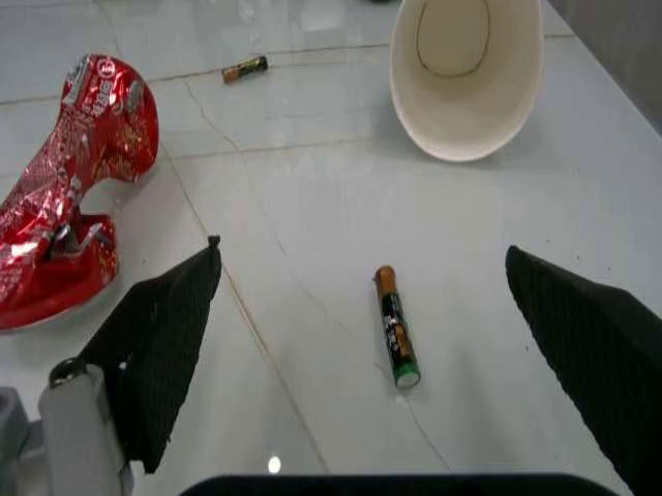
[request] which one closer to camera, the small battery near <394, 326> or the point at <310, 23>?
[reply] It looks like the small battery near <394, 326> is nearer.
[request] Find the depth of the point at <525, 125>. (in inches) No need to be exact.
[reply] Its depth is about 9 inches.
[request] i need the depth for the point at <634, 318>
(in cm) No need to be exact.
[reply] Roughly 8 centimetres from the viewpoint.
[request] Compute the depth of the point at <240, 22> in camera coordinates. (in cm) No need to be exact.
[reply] It's about 39 centimetres away.
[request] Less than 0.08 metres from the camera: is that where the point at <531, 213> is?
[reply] No
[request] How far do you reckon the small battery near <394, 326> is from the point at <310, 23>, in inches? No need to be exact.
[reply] I get 13 inches.
